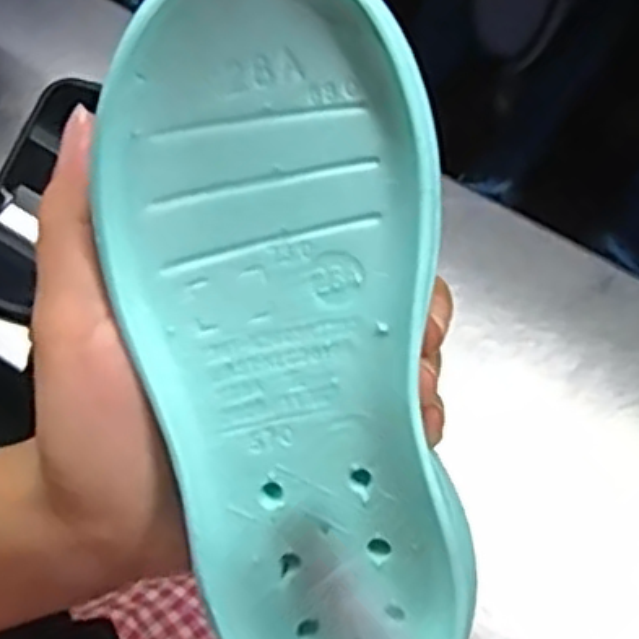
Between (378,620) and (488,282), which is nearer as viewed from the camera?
(378,620)

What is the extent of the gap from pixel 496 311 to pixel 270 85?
14.48 inches

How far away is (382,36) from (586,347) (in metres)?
0.38

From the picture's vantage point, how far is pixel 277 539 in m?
0.26

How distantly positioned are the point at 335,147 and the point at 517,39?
0.50 meters

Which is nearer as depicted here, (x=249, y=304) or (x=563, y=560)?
(x=249, y=304)

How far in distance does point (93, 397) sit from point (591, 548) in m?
0.36

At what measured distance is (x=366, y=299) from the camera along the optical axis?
23.7 centimetres

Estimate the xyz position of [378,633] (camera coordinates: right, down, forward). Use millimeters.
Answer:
(16, 83, 262)

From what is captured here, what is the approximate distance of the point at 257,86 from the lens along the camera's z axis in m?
0.22

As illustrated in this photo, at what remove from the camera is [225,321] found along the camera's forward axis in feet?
0.80

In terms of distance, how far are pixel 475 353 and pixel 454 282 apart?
46 mm

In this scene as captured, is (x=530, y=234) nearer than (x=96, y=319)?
No

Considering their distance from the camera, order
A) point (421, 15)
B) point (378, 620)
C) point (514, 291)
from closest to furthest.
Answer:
point (378, 620)
point (514, 291)
point (421, 15)

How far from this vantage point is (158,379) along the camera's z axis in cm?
24.1

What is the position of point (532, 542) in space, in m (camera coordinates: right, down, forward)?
(0.114, 0.118, 0.518)

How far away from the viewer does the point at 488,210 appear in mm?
590

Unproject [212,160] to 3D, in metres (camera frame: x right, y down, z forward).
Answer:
(-0.025, -0.038, 0.227)

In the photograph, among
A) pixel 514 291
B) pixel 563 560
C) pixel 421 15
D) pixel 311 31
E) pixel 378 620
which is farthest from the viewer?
pixel 421 15

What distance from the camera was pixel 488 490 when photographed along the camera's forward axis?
52.8 cm

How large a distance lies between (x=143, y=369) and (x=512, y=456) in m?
0.34

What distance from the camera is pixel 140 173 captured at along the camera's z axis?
22.7 centimetres

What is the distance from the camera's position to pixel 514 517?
52.3cm
